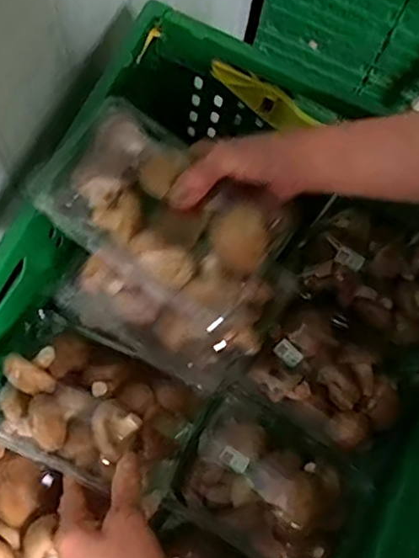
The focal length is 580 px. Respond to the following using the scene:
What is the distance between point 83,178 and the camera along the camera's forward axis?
0.41 metres

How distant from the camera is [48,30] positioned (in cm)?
41.9

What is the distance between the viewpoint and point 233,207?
430 millimetres

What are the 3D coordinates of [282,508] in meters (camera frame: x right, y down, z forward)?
(0.063, 0.201, 0.503)

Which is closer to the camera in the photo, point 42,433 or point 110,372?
point 42,433

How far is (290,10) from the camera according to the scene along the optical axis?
0.88m

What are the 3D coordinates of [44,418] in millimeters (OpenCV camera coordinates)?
(-123, 104, 420)

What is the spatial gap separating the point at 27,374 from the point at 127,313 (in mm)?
94

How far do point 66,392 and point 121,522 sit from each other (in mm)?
121

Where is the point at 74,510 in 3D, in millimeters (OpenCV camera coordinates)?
(-94, 162, 394)

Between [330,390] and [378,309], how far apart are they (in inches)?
3.57

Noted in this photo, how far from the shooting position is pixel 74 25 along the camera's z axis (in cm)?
45.7

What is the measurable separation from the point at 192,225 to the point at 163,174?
44mm

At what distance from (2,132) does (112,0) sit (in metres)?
0.16

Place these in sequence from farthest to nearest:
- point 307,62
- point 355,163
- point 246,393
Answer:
point 307,62 > point 246,393 > point 355,163

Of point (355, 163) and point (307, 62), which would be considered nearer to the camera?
point (355, 163)

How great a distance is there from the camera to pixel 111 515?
0.38 meters

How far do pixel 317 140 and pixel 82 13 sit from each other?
0.693ft

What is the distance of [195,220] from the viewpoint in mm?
420

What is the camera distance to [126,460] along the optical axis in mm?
418

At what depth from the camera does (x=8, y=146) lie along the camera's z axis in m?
0.44

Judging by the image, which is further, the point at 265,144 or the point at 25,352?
the point at 25,352

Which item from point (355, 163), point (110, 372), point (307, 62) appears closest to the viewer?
point (355, 163)
